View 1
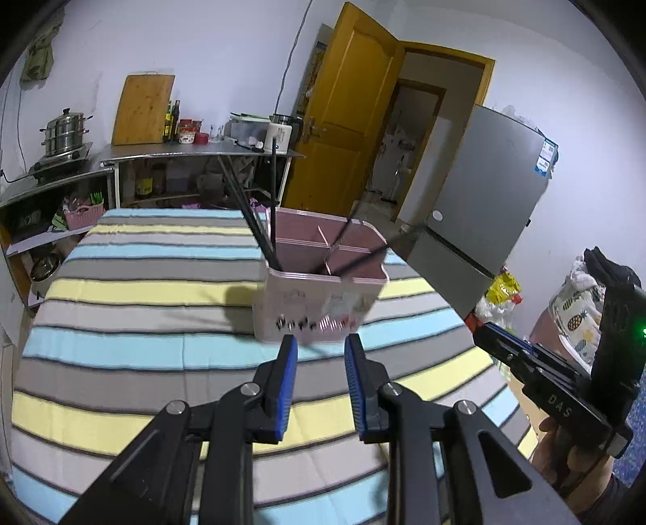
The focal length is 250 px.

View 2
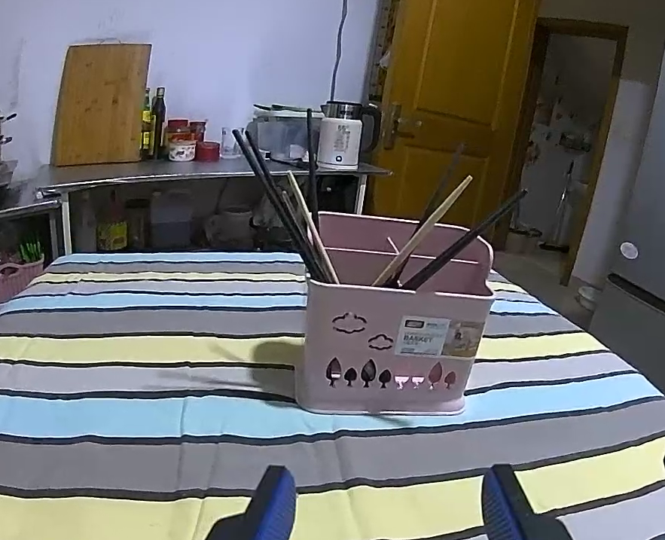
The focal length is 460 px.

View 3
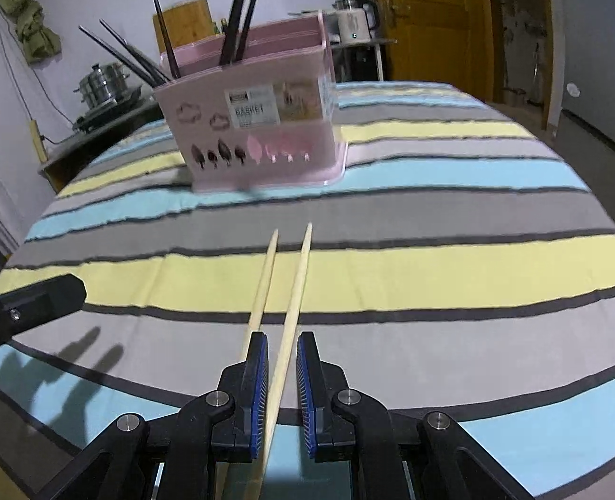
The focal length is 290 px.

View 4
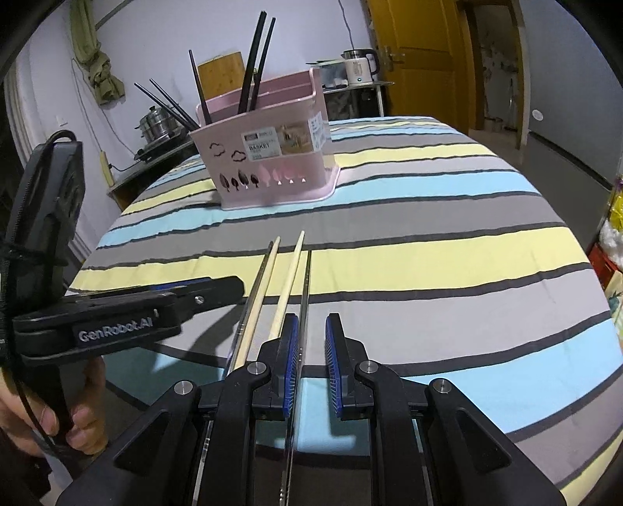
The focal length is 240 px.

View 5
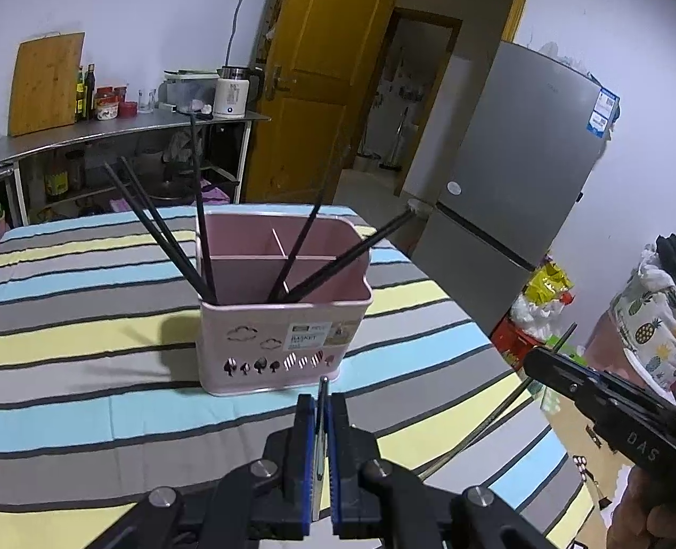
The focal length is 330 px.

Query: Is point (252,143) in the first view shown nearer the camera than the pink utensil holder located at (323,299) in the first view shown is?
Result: no
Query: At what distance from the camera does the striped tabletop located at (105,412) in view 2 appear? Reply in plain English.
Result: The striped tabletop located at (105,412) in view 2 lies at roughly 0.322 metres from the camera.
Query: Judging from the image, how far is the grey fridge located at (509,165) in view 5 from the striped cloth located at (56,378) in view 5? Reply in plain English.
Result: The segment joining the grey fridge located at (509,165) in view 5 and the striped cloth located at (56,378) in view 5 has a length of 1.324 metres.
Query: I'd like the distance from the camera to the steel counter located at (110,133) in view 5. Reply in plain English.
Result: By my estimate, the steel counter located at (110,133) in view 5 is 0.858 metres from the camera.
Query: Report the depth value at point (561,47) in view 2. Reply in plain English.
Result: The depth of point (561,47) in view 2 is 3.154 metres.
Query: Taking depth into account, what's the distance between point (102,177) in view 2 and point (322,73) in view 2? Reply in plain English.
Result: The distance from point (102,177) in view 2 to point (322,73) in view 2 is 1.065 metres.
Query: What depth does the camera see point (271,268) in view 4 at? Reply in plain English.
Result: The estimated depth of point (271,268) in view 4 from the camera is 0.191 metres.
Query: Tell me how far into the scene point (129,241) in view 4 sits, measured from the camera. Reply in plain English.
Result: Seen from the camera, point (129,241) in view 4 lies at a depth of 0.305 metres.
